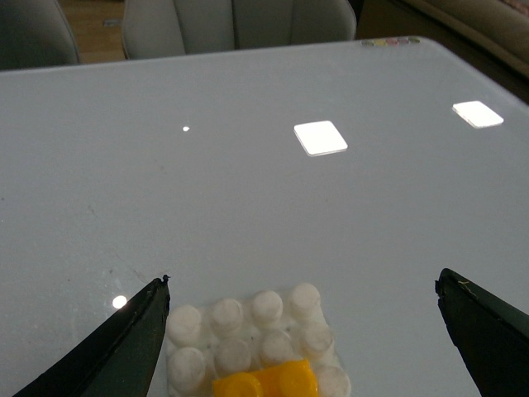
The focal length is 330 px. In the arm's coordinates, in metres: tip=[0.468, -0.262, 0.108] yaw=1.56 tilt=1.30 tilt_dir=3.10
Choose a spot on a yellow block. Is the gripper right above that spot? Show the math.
Yellow block: pixel (264, 382)
Spot straight below the gripper: (251, 386)
Gap right in the image ≈ 0.008 m
Gap up in the image ≈ 0.004 m
Image right, in the arm's axes = (cos(yaw), sin(yaw)) = (cos(1.56), sin(1.56)) = (0.011, 1.000)
Image up, in the arm's axes = (-sin(yaw), cos(yaw)) = (-1.000, 0.011)
Move = gap right × image right + gap up × image up = 0.008 × (0.011, 1.000) + 0.004 × (-1.000, 0.011) = (-0.004, 0.008) m
New position = tip + move = (0.468, -0.262) + (-0.004, 0.008) = (0.464, -0.254) m
Length of the move = √((-0.004)² + 0.008²) = 0.009 m
Lined up (within 0.02 m)? 0.009 < 0.02, so yes
